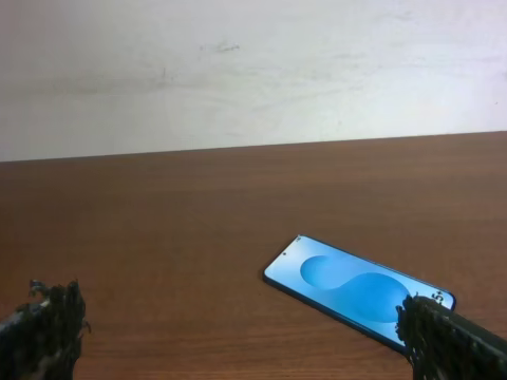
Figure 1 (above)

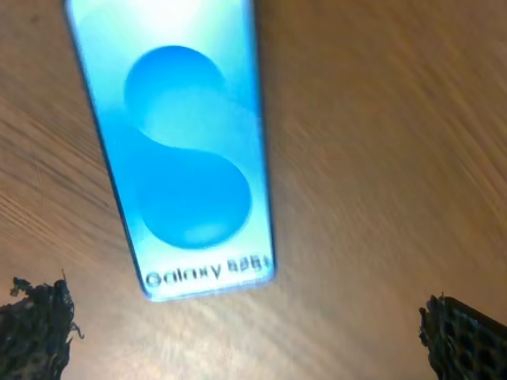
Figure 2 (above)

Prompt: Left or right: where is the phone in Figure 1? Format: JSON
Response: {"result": "right"}

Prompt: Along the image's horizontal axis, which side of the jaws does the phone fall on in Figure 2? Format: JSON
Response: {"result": "left"}

